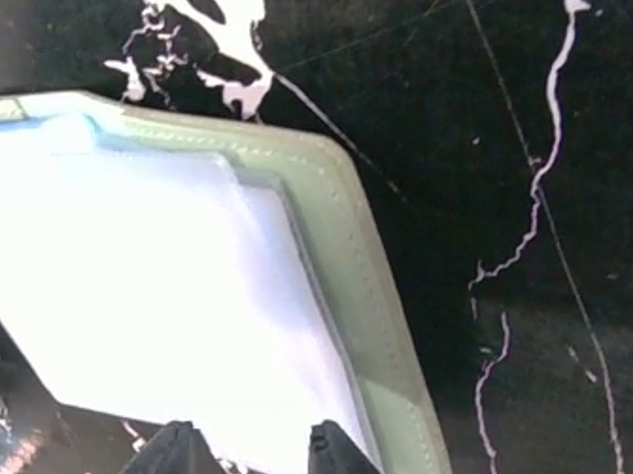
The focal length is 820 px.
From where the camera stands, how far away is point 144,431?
10.34 inches

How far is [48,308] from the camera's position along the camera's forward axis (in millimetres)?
229

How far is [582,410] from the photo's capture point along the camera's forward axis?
166 millimetres

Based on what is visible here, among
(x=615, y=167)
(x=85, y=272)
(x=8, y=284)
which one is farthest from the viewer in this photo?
(x=8, y=284)

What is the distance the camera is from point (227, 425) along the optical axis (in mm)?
206

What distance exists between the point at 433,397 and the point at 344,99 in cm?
7.4

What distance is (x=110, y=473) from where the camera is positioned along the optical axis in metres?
0.30

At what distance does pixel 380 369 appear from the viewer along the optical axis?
15.9 cm

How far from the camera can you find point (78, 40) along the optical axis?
6.79 inches

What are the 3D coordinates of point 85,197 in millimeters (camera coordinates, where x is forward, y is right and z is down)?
(191, -54, -9)

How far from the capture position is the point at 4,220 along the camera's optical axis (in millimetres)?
215

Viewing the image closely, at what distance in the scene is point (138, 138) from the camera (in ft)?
0.58

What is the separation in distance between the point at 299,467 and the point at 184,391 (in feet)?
0.13

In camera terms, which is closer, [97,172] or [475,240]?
[475,240]

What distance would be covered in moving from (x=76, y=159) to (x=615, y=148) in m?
0.11

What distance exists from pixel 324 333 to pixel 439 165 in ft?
0.13

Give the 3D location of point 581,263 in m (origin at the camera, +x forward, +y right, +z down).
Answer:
(0.146, 0.046, 0.005)

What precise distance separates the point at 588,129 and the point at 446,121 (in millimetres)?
23

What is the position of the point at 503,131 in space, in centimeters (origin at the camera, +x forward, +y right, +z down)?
(13.9, 3.0, -1.7)

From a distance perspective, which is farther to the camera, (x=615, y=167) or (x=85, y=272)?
(x=85, y=272)

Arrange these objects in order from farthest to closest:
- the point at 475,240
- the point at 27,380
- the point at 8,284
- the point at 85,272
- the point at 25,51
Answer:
the point at 27,380, the point at 8,284, the point at 85,272, the point at 25,51, the point at 475,240

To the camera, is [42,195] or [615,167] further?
[42,195]
